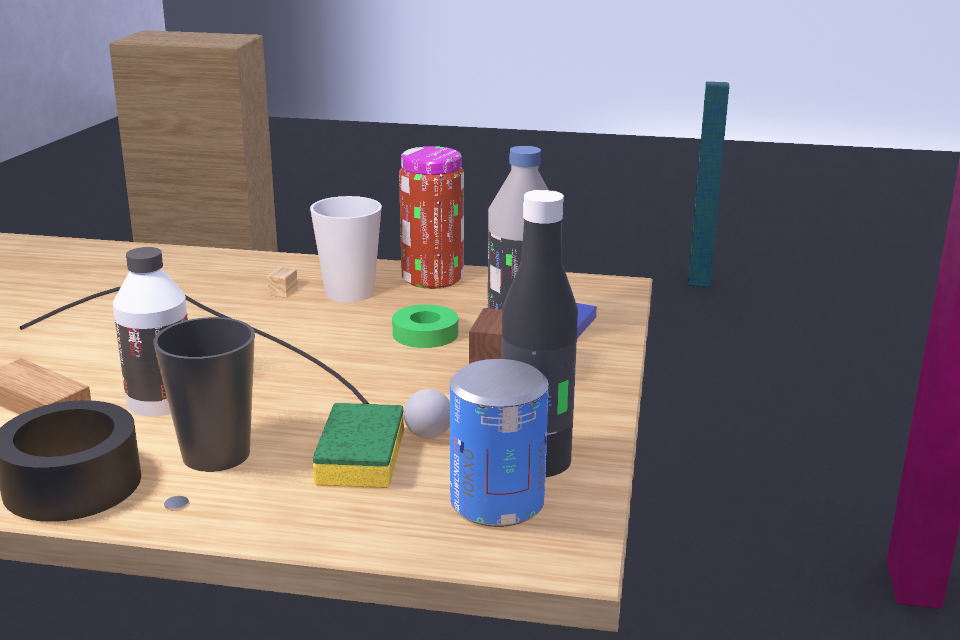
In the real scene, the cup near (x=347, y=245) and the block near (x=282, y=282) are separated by 0.1 m, point to point.
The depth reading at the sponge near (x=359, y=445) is 0.9 m.
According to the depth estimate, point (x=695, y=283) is 3.7 m from the camera.
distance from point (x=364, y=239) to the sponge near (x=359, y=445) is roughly 0.4 m
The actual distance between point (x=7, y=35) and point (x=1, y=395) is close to 4.4 m.
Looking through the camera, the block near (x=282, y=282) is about 1.3 m away.
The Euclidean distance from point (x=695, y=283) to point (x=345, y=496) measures 2.9 m.
